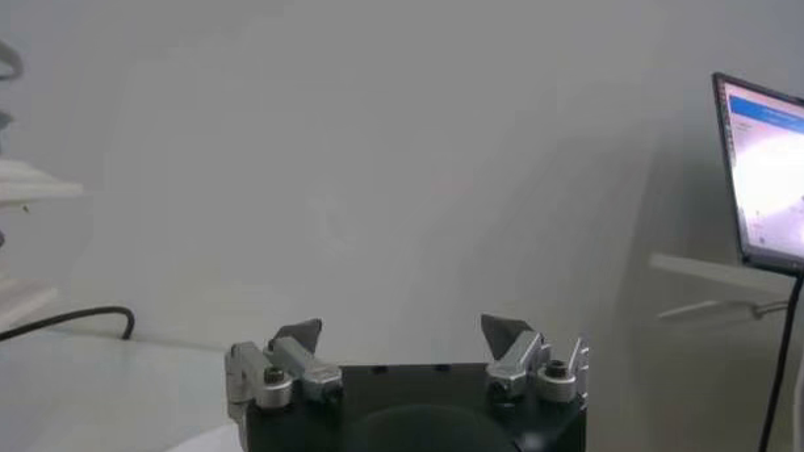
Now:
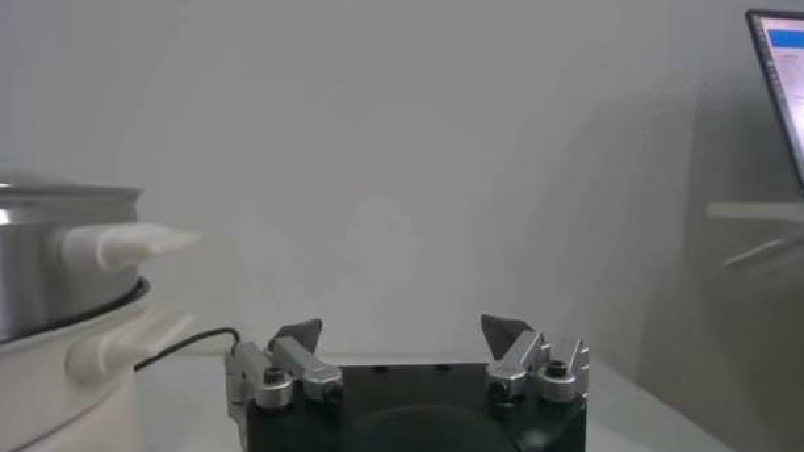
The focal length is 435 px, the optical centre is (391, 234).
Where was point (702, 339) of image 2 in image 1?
[622, 385]
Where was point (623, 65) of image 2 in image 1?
[594, 100]
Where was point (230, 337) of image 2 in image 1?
[121, 317]
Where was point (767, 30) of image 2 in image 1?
[729, 95]
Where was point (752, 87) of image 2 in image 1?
[703, 148]
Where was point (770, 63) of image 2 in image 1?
[727, 127]
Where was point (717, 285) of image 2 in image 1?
[644, 334]
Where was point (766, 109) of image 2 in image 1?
[712, 172]
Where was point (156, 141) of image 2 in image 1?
[68, 73]
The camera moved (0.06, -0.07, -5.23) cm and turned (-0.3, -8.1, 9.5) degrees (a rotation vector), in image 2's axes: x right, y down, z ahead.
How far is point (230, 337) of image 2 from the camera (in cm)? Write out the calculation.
Match in image 1: (121, 317)
Lens distortion: small
Corrected for the turn = (121, 317) rotated by (0.3, 8.1, -9.5) degrees = (215, 344)
Disparity in x = 215 - 230 = -15 px
Pixels from centre = 215 - 391 = -176 px
Depth = (focal length × move right - pixels from centre × move ahead) / disparity = (435 × 0.06 - (-176) × (-5.23)) / (-15) = (26.1 - 920.48) / (-15) = -894.38 / (-15) = 59.6 cm
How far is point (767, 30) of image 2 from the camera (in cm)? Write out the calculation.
Match in image 1: (729, 95)
Lens distortion: small
Corrected for the turn = (729, 95) rotated by (0.3, 8.1, -9.5) degrees = (808, 8)
Disparity in x = 808 - 767 = 41 px
Pixels from centre = 808 - 391 = 417 px
Depth = (focal length × move right - pixels from centre × move ahead) / disparity = (435 × 0.06 - 417 × (-5.23)) / 41 = (26.1 - (-2180.91)) / 41 = 2207.01 / 41 = 53.8 cm
